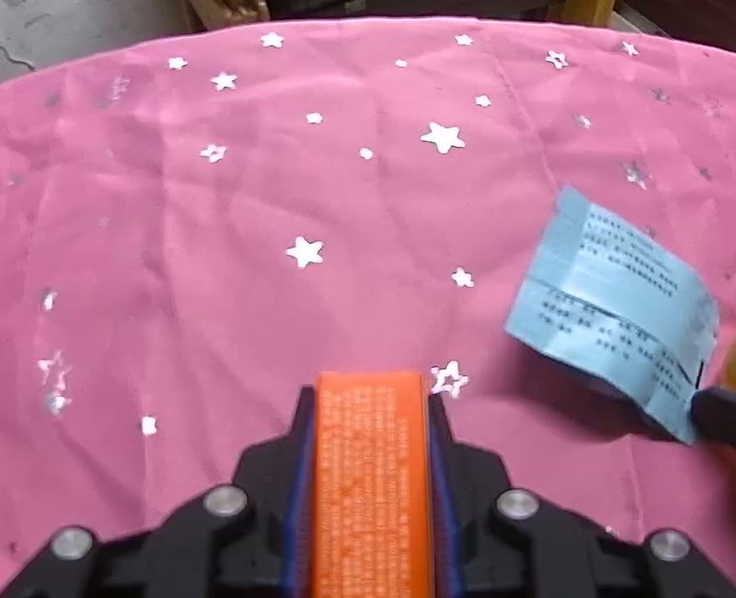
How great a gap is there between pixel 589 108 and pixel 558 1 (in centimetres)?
138.6

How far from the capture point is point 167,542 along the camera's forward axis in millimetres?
65

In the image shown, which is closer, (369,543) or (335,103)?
(369,543)

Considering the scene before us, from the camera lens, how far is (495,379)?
14.7cm

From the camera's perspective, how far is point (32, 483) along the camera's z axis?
0.127 meters

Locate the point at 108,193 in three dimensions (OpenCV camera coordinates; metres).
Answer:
(-0.106, -0.043, 0.184)

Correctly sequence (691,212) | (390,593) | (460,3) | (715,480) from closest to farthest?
(390,593) < (715,480) < (691,212) < (460,3)

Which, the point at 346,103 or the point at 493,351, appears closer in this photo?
the point at 493,351

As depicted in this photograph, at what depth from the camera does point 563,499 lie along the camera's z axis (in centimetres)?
12.8

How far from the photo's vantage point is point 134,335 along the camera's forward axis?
0.154m

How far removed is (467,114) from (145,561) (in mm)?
197

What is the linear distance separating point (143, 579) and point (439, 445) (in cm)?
6.1

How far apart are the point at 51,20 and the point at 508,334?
5.456ft

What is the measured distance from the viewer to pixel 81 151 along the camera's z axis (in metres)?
0.197

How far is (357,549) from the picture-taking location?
9.2 centimetres

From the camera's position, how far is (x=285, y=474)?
8.6 centimetres

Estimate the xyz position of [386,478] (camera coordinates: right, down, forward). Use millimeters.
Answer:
(4, 38, 102)

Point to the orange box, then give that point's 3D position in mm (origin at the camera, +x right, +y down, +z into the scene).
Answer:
(372, 495), at (1, 41, 99)
